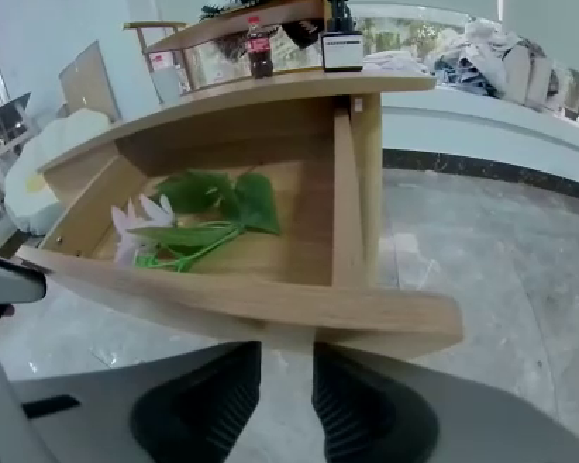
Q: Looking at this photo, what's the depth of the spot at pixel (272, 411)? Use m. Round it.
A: 0.33
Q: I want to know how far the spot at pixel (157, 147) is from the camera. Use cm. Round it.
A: 35
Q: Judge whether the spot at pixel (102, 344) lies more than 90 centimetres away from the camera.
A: no
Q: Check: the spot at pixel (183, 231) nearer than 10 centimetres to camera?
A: no
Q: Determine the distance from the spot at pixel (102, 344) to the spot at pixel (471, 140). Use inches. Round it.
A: 62
